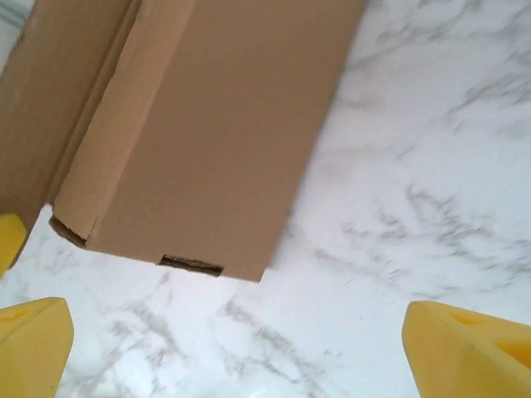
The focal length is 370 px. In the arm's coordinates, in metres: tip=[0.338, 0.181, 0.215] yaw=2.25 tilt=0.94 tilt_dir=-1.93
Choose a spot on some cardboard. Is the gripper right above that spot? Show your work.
Cardboard: pixel (190, 137)
Going straight down, the gripper lands at: (410, 310)
Offset right in the image ≈ -0.075 m
Offset up in the image ≈ 0.094 m
Image right, in the arm's axes = (cos(yaw), sin(yaw)) = (cos(2.25), sin(2.25)) = (-0.628, 0.778)
Image up, in the arm's axes = (-sin(yaw), cos(yaw)) = (-0.778, -0.628)
Move = offset right · image right + offset up · image up = -0.075 · (-0.628, 0.778) + 0.094 · (-0.778, -0.628) = (-0.026, -0.117) m
Goal = tip + move = (0.338, 0.181) + (-0.026, -0.117) = (0.312, 0.064) m
Length of the move = √((-0.026)² + (-0.117)²) = 0.120 m
Lined up (within 0.02 m)? 0.120 ≥ 0.02, so no
